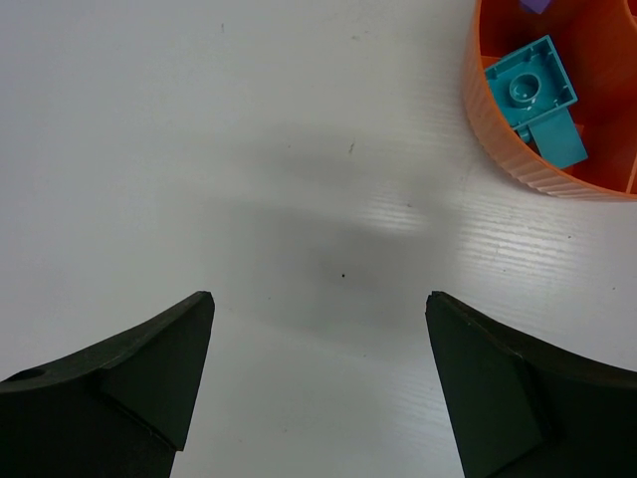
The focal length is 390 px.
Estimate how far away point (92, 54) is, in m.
0.318
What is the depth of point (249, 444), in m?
0.312
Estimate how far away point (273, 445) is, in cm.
30.7
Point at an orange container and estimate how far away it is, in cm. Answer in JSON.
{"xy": [593, 32], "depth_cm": 15.3}
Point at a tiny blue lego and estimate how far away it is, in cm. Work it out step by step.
Pixel: (530, 84)
Edge pixels: (515, 51), (567, 167)
Size in pixels = sqrt((567 - 515)**2 + (167 - 51)**2) = 127 px
Real size ~ 6.2 cm
Depth = focal length * real size / size in pixels = 390 * 6.2 / 127 = 19.0 cm
